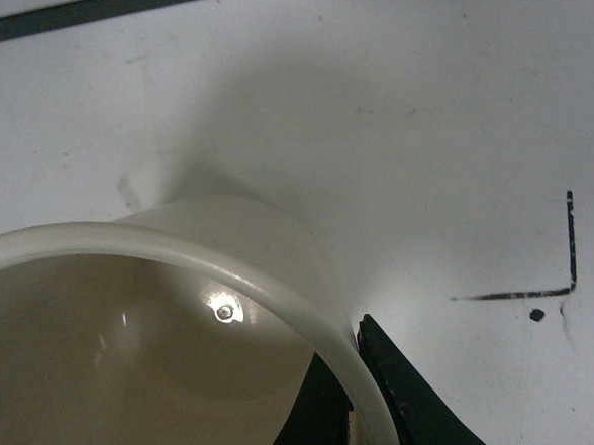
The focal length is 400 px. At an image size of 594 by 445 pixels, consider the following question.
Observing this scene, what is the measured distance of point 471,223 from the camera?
0.14m

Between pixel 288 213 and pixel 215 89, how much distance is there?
0.181ft

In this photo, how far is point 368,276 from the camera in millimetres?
149

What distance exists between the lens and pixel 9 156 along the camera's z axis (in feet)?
0.56

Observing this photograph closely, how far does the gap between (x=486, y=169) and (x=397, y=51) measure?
52 millimetres

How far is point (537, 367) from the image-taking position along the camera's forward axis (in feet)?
0.46

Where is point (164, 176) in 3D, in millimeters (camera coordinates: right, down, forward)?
(-53, -18, 160)

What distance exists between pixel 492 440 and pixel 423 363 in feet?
0.12

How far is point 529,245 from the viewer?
0.459 ft

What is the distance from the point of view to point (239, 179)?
15.5 centimetres

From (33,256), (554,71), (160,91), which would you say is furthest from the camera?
(160,91)

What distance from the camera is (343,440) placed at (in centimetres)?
6.1

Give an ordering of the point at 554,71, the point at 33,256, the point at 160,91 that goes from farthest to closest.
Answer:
the point at 160,91, the point at 554,71, the point at 33,256

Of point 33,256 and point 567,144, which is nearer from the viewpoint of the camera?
point 33,256

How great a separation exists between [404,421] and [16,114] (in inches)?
7.44

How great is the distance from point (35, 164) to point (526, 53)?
195mm

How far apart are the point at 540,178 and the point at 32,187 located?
0.656ft

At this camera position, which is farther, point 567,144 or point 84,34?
point 84,34

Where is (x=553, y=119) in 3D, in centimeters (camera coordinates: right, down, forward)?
(8.8, -3.5, 13.7)

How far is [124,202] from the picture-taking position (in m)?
0.16

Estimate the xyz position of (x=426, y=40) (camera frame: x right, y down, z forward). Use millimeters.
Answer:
(46, -64, 142)

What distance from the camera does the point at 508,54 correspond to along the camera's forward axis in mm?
138

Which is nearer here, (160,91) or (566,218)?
(566,218)
